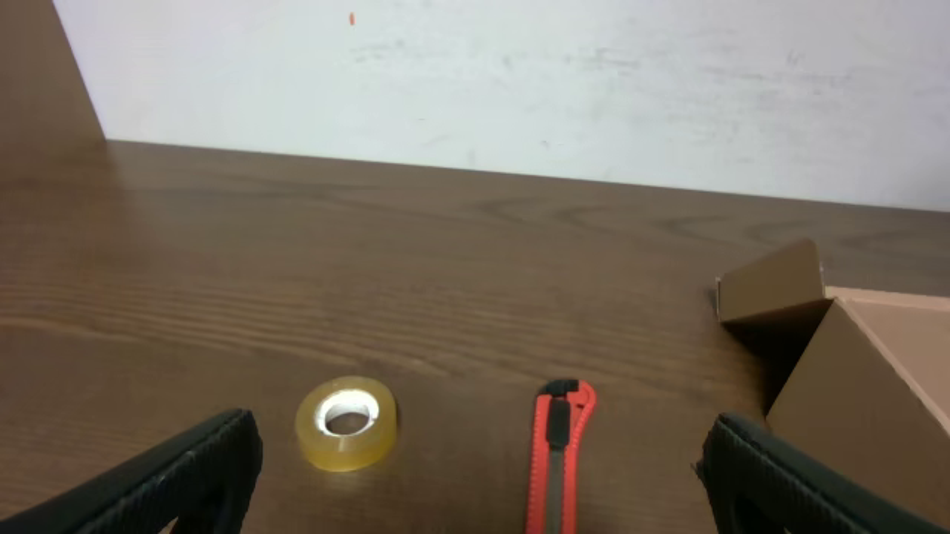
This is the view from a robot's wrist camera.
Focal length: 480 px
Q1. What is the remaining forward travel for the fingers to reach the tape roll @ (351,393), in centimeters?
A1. roughly 15.6cm

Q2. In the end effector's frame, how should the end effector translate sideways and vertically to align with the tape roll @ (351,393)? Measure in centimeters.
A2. left: 7.7cm; down: 12.4cm

